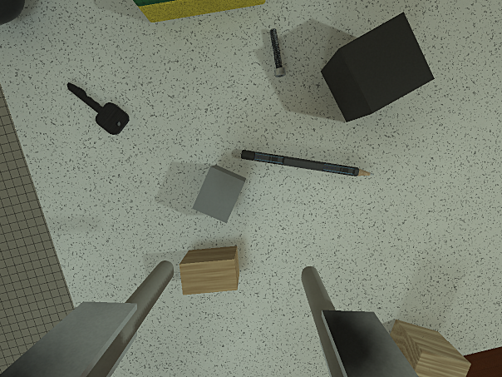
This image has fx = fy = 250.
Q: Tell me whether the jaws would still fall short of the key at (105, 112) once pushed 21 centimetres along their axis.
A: No.
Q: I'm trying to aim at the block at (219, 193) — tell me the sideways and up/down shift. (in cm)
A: In the wrist camera view, aligning the jaws with the block at (219, 193) takes a move of 2.1 centimetres to the left and 2.3 centimetres up.
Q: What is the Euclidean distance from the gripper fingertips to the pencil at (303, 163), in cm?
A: The pencil at (303, 163) lies roughly 12.3 centimetres from the fingertips.
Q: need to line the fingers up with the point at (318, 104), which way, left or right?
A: In this image, the point at (318, 104) sits on the gripper's right.
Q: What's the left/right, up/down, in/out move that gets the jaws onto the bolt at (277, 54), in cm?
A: For the jaws to reach the bolt at (277, 54), they need to travel 2.5 centimetres to the right, 13.5 centimetres up and 10.6 centimetres forward.
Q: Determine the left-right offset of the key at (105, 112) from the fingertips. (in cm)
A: Measured left/right from the fingertips, the key at (105, 112) sits 12.0 centimetres to the left.
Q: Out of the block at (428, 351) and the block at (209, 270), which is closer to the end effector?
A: When the block at (428, 351) and the block at (209, 270) are compared by distance to the fingertips, the closer is the block at (209, 270).
